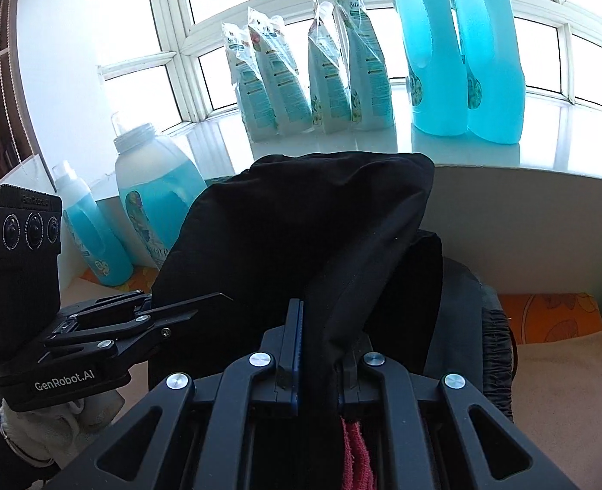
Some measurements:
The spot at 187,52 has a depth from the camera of 0.859 m.
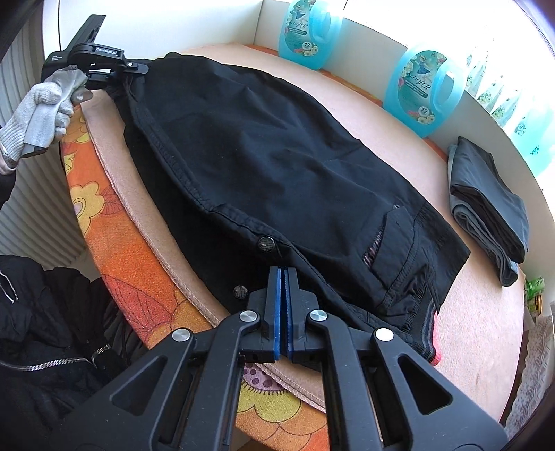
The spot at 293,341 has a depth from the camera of 0.066 m.
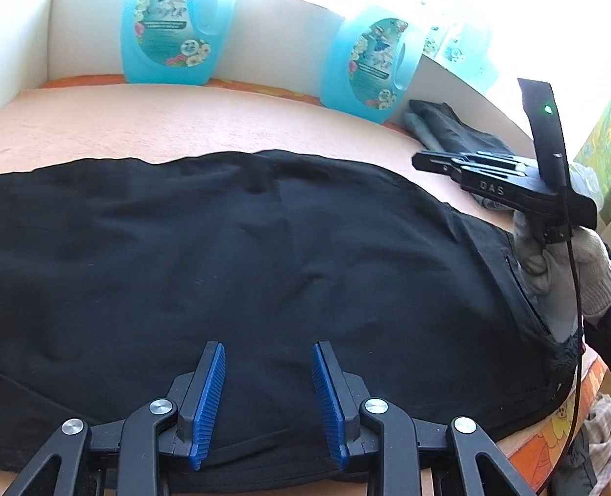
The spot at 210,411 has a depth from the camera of 0.081 m.
